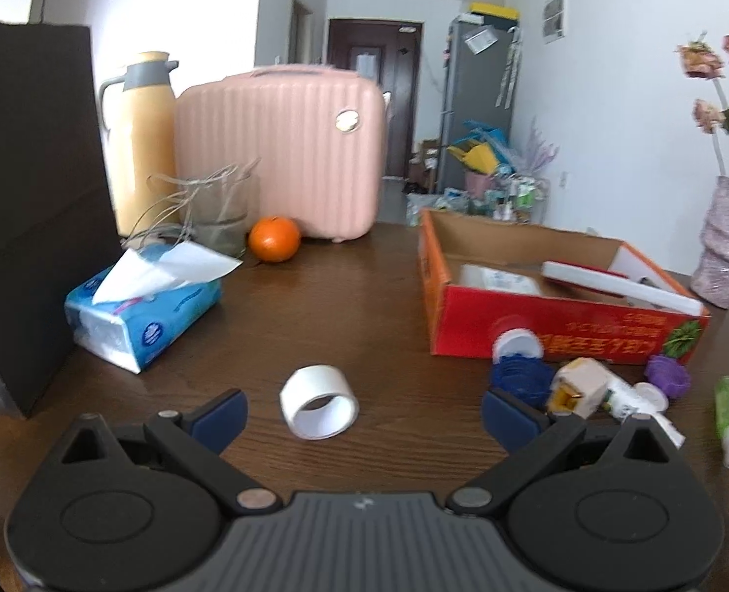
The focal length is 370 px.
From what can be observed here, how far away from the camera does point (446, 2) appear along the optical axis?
344.1 cm

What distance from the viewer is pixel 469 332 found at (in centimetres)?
30.5

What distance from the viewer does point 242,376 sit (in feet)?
0.928

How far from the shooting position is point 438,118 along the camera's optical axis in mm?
4264

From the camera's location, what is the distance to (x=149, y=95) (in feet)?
1.470

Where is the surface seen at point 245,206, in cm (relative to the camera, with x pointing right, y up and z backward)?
(-16.3, 12.3, -47.8)

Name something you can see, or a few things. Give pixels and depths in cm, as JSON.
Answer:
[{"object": "white pack", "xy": [500, 280], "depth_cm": 36.2}]

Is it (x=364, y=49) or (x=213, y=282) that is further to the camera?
(x=364, y=49)

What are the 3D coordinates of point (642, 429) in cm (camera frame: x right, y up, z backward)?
(7.4, -3.5, -7.2)

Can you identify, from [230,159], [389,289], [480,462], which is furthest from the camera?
[230,159]

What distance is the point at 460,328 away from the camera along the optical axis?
0.995 feet

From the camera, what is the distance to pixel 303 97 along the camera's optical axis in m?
0.424

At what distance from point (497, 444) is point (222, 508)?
0.225 metres

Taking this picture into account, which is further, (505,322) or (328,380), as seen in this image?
(505,322)

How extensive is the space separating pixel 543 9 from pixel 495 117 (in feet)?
3.553

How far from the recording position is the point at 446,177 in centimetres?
303.2

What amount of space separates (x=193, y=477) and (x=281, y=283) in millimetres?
367

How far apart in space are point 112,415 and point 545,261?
1.837 feet
